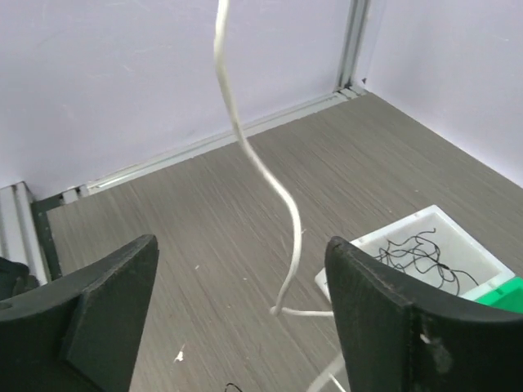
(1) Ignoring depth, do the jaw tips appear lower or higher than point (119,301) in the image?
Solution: higher
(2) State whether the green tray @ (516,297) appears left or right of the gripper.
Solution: right
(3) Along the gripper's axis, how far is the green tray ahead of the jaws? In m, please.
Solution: 0.079 m
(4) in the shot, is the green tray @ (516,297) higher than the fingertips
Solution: no
